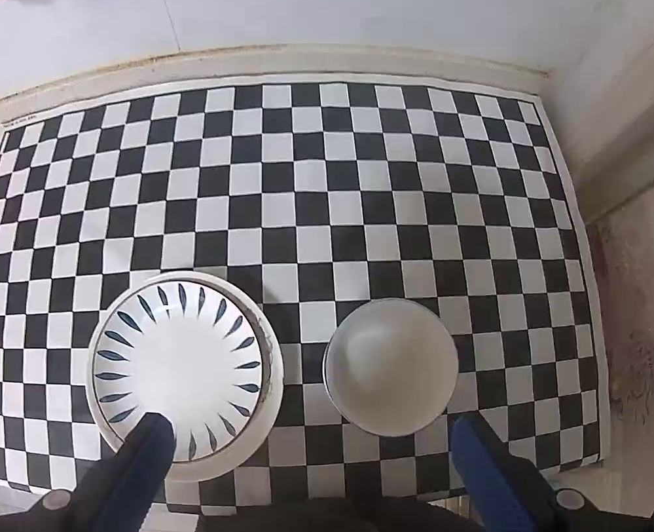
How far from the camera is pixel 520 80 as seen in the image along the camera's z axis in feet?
1.74

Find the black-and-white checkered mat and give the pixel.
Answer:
[281,202]

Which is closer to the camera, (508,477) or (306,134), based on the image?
(508,477)

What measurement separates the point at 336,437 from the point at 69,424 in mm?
302

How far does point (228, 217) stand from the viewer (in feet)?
1.47

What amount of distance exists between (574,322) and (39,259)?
692 millimetres

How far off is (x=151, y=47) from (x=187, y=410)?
0.47 m

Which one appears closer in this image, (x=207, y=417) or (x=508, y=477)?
(x=508, y=477)

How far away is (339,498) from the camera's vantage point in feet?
1.16

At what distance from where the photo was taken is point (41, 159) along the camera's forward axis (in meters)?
0.46

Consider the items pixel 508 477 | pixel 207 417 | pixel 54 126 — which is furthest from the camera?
pixel 54 126

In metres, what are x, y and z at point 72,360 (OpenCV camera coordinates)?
(-0.290, 0.101, 0.379)

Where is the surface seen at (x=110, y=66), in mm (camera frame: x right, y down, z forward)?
(-305, -298, 466)

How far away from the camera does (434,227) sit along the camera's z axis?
466 mm

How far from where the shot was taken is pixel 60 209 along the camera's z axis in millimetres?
440

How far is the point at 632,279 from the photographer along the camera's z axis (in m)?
0.50

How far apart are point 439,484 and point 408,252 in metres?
0.26

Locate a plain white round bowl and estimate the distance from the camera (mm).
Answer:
[389,365], 335 mm

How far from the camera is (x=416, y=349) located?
33.7 cm
